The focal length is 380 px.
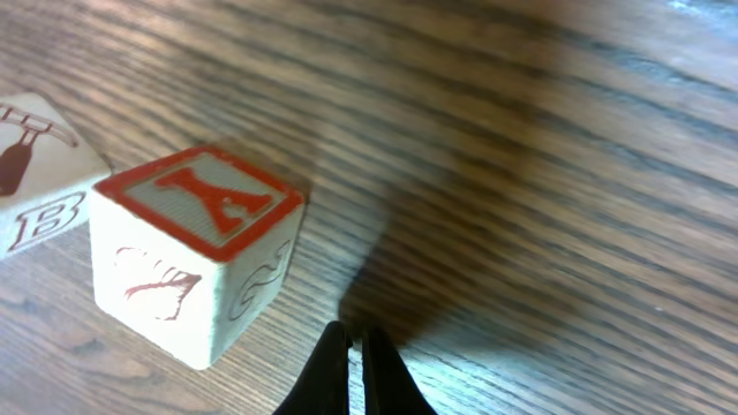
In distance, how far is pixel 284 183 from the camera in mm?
86

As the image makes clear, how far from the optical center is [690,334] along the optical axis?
6.7 cm

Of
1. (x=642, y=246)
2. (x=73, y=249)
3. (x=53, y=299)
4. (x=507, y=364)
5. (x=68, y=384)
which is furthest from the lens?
(x=68, y=384)

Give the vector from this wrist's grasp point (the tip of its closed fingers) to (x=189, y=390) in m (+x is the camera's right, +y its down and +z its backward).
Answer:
(-0.067, 0.035, -0.046)

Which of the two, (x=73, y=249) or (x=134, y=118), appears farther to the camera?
(x=73, y=249)

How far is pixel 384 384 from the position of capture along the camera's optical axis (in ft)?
0.21

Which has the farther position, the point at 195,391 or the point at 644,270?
the point at 195,391

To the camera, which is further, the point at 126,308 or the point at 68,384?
the point at 68,384

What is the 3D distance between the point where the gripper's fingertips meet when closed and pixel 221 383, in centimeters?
6.8

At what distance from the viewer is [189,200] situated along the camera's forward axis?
0.233ft

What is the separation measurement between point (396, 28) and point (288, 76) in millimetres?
24

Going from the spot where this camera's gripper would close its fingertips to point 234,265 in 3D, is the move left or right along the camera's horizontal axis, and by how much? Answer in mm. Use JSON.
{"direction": "left", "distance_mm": 22}

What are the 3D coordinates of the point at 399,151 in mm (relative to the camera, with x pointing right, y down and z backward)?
(7, -11, -73)

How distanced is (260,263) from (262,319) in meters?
0.04

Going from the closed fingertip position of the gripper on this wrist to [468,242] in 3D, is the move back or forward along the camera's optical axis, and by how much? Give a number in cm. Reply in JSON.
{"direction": "back", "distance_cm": 1.9}

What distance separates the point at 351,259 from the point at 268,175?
2.7cm

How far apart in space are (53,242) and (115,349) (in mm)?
49

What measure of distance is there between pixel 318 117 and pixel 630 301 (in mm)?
69

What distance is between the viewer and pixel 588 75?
57mm

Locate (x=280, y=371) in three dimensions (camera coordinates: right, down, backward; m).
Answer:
(-0.026, 0.052, -0.115)

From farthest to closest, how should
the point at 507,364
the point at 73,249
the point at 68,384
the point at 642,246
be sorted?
the point at 68,384 → the point at 73,249 → the point at 507,364 → the point at 642,246

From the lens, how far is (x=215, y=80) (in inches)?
3.19

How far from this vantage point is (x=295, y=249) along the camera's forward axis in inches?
3.65

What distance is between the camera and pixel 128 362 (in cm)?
15.0

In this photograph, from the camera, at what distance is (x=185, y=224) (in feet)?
0.22

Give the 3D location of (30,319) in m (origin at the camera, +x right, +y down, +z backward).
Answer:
(-0.150, 0.051, -0.166)
